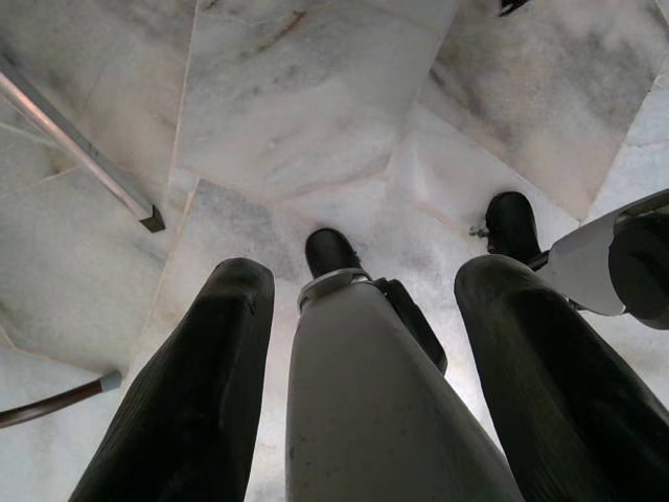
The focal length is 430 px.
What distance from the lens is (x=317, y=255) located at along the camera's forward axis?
2.011 ft

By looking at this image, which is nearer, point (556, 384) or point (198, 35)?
point (556, 384)

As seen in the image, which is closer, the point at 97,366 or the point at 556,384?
the point at 556,384

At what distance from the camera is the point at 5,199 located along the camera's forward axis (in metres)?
0.61

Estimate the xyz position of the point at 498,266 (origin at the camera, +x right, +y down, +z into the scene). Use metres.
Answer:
(0.035, 0.003, 0.094)

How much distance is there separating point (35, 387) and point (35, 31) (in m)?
0.52

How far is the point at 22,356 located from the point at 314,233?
483mm

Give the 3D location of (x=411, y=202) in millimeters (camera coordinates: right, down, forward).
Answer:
(108, -73, 632)

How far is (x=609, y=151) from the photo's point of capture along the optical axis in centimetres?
63.7

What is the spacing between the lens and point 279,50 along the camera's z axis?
1.972ft

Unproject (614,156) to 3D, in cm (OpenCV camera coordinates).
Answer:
(41.7, -14.4, 63.9)

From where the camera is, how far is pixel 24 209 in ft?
2.01

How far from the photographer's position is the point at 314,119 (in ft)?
2.01

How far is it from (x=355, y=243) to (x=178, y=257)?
26.6 cm

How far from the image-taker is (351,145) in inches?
24.38

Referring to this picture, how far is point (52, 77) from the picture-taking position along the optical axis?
596mm

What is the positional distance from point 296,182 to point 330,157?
6.2 cm

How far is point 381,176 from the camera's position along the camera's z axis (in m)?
0.63

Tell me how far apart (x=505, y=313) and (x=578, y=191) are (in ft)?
2.17

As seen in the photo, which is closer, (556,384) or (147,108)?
(556,384)

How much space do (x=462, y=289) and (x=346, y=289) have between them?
0.452ft
